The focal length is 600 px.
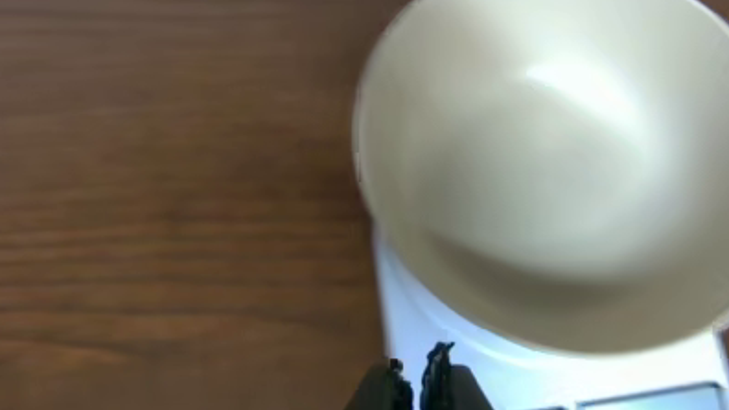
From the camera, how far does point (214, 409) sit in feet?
0.93

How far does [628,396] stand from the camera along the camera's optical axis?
0.26 metres

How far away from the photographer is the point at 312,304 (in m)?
0.30

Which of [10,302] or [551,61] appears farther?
[10,302]

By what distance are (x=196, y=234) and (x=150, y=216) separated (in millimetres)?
26

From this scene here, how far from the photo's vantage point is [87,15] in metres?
0.37

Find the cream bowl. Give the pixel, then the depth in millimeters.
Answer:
[437, 79], 266 millimeters

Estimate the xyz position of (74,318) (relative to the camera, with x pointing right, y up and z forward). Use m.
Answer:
(-0.138, -0.055, 0.303)

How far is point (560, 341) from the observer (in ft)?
0.66

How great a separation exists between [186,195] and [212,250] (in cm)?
3.4

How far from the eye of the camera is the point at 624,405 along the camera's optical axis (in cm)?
25.6

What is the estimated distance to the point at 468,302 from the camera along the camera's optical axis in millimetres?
215

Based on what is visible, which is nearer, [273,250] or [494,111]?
[494,111]

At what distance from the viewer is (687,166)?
0.26m

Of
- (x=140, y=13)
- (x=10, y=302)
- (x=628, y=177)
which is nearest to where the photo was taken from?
(x=628, y=177)

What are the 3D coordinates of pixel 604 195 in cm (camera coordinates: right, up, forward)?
(11.4, 0.4, 27.3)

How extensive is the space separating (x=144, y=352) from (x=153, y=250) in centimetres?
5.0

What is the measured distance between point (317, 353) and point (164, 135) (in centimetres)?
14.6
